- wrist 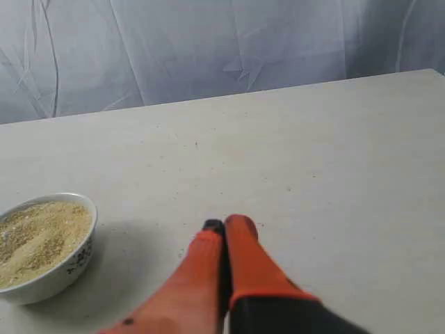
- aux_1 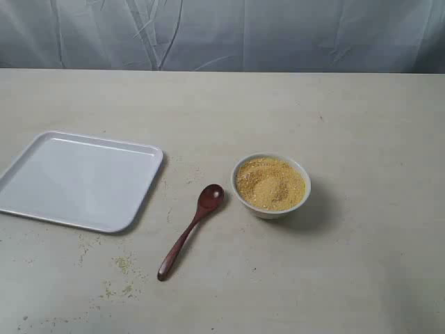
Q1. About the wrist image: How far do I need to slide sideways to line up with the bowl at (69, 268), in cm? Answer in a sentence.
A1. Seen from the wrist camera, the bowl at (69, 268) is offset from the fingertips by 13.8 centimetres left.

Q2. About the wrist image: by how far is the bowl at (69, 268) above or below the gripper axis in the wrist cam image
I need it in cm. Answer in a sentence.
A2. Measured in the wrist cam image, the bowl at (69, 268)'s vertical distance from the end effector's aim line is 13.5 centimetres down.

